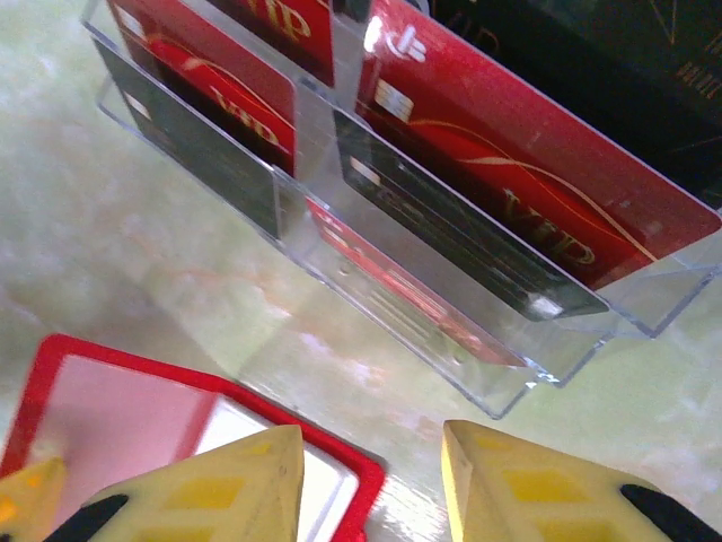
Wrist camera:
What is the depth value of point (100, 479)? A rough figure will do.
22 centimetres
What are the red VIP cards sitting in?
A clear plastic rack
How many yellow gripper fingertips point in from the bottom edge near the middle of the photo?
There are two yellow fingertips.
Distance between the spot at pixel (297, 226) and point (100, 479) please
A rough figure will do.
16 centimetres
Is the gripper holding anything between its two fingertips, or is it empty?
The gripper is empty, with a gap between its fingertips.
depth check: the spot at pixel (297, 226) beyond the credit cards at pixel (530, 198)?
yes
